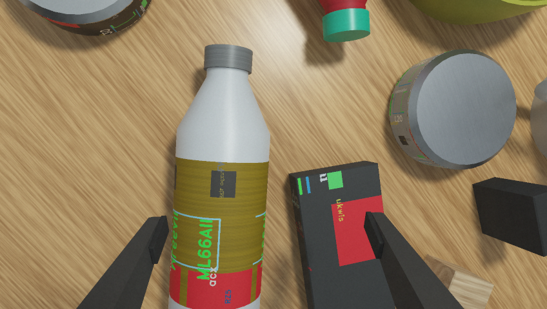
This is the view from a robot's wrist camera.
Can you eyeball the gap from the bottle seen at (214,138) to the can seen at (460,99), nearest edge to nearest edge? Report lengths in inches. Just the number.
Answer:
3.8
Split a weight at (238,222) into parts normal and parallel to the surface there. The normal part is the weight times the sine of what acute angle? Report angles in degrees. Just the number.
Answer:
70
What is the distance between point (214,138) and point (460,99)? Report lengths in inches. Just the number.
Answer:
6.7
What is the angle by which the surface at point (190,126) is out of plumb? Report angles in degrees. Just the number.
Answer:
40
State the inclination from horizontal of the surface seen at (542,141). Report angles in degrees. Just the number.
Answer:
86
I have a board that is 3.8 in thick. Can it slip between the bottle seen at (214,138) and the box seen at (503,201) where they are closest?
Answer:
Yes
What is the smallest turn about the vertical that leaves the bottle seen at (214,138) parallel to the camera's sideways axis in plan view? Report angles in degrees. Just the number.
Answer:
86
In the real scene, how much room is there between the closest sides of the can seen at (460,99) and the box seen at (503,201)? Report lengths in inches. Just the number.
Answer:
1.0
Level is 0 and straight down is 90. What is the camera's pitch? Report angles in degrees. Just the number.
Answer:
80
